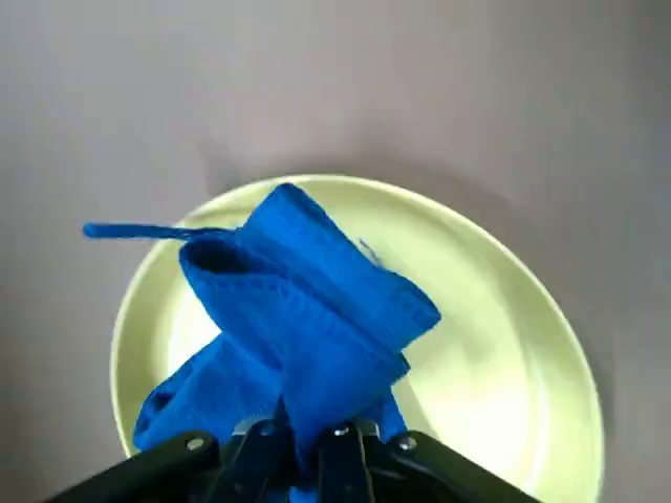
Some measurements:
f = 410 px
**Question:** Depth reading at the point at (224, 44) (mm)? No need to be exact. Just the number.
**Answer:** 163

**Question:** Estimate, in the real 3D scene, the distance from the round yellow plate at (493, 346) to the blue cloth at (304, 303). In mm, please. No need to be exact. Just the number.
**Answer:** 75

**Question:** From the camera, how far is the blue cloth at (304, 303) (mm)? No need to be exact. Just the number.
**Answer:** 139

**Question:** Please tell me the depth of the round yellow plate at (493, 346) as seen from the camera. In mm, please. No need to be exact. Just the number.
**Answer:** 155

